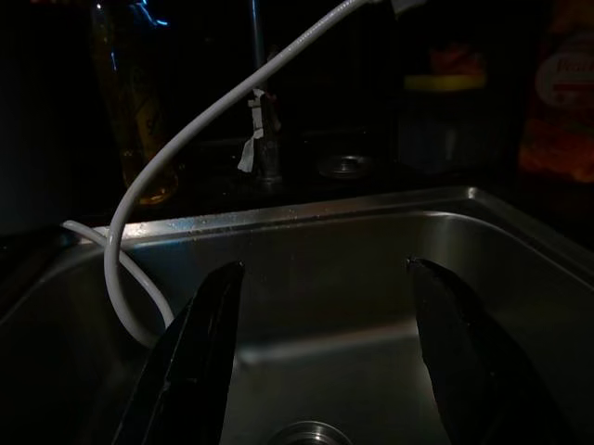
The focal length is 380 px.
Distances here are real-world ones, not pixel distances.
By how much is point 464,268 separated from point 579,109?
0.21 meters

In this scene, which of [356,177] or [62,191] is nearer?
[62,191]

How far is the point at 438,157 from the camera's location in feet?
1.58

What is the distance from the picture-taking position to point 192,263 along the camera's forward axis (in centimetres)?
44.6

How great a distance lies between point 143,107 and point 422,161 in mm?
348

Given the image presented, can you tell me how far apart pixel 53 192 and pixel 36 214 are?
2.9 centimetres

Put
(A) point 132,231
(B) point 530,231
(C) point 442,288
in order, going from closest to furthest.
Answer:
(C) point 442,288 → (B) point 530,231 → (A) point 132,231

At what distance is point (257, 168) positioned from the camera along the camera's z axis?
0.47 metres

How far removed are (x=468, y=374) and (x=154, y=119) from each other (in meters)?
0.44

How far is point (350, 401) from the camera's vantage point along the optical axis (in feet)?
1.46

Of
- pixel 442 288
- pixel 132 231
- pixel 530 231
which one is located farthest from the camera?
pixel 132 231

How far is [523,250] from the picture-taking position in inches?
14.85

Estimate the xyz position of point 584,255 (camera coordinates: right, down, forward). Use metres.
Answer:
(0.256, 0.035, 0.330)

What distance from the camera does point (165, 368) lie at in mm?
67

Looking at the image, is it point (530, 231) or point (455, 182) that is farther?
point (455, 182)

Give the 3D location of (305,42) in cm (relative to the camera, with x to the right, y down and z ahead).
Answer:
(0.9, -15.5, 33.4)

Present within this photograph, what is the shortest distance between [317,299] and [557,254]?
26.6 cm

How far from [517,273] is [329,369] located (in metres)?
0.25

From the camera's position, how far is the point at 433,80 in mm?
454

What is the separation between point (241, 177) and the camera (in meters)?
0.51

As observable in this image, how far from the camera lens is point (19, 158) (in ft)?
1.24

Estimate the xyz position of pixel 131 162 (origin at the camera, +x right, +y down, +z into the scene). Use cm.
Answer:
(-19.0, -6.2, 43.6)
